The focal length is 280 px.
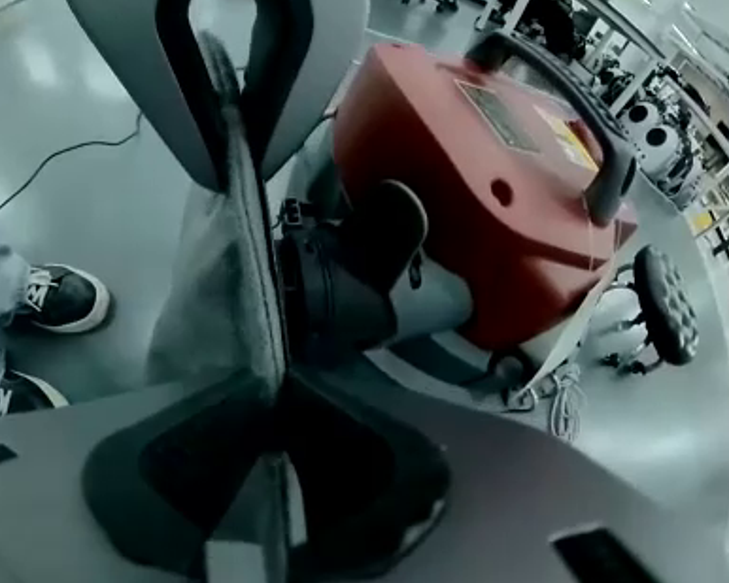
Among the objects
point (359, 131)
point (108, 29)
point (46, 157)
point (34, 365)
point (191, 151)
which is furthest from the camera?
point (46, 157)

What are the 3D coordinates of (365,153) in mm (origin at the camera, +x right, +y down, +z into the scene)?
(3, -74, 145)

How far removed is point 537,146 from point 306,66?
0.144m

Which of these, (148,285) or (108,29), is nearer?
(108,29)

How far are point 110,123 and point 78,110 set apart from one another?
149mm

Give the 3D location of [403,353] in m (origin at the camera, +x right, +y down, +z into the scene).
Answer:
(0.024, 0.039, 0.187)

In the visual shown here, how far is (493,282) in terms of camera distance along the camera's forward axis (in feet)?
0.455

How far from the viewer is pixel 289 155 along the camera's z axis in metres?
0.103

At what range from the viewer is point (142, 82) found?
0.055m

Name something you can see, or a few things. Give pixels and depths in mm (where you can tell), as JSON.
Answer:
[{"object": "wheeled stool", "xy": [661, 310]}, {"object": "red vacuum cleaner", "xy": [501, 185], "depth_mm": 118}, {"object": "dust bag", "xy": [208, 280]}]

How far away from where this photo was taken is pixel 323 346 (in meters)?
0.137

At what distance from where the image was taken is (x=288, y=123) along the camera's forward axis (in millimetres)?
90

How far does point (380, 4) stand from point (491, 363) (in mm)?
2270

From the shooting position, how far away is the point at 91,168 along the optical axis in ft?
1.337

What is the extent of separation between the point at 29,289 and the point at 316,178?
19.35 inches

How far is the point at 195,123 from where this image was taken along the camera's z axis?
0.245ft

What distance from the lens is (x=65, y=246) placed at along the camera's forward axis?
1.166 ft

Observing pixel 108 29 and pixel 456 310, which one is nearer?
pixel 108 29
